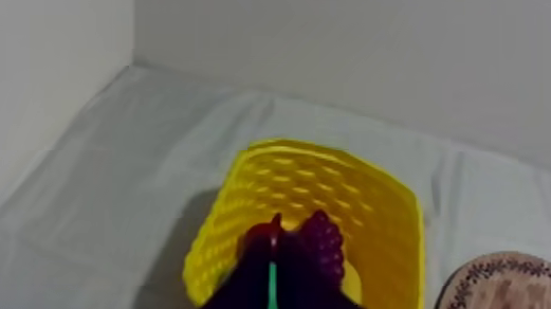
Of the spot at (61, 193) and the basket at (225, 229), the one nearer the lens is the basket at (225, 229).
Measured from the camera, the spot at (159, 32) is 67 centimeters away.
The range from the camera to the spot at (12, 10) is 36 centimeters.
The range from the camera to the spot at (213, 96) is 66 centimeters.
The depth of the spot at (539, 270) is 46 centimeters.
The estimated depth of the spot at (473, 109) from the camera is 63 centimeters.
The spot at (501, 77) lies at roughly 59 centimeters from the camera.
